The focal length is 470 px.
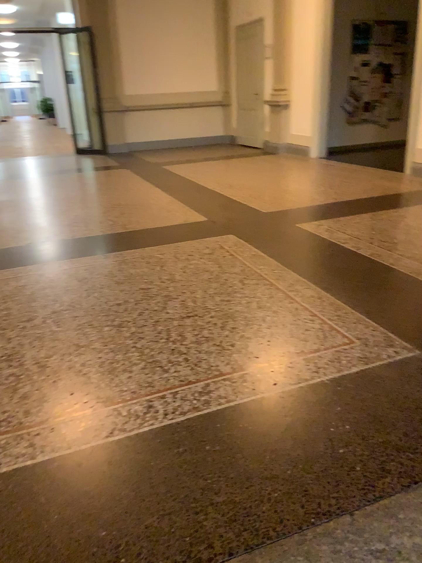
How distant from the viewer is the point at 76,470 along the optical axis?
4.60 feet

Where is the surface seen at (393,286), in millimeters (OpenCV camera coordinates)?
(1002, 58, 2545)

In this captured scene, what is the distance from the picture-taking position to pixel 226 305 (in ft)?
8.00

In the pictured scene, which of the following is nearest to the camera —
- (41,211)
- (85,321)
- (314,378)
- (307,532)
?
(307,532)

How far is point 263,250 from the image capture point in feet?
10.6

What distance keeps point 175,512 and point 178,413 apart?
421 millimetres

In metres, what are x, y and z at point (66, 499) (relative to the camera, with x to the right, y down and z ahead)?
(-0.40, 0.63, 1.30)

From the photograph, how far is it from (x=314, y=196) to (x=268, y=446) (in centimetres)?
362

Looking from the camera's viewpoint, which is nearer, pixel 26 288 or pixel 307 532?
pixel 307 532

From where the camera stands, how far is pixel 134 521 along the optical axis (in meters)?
1.23

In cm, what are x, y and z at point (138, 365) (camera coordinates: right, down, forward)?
(-30, 37, 194)

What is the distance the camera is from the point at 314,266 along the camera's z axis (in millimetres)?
2900

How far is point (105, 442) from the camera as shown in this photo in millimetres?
1514

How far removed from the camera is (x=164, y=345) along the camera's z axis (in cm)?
208

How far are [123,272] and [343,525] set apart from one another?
2.08m

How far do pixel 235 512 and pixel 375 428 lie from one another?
56cm

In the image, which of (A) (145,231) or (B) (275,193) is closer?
(A) (145,231)

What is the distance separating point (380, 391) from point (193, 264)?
1.61 meters

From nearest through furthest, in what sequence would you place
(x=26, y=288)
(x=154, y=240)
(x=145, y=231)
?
1. (x=26, y=288)
2. (x=154, y=240)
3. (x=145, y=231)

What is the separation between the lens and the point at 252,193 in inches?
192

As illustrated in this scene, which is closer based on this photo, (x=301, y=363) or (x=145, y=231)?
(x=301, y=363)

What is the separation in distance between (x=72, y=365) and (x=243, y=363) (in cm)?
72

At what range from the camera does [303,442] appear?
147 centimetres
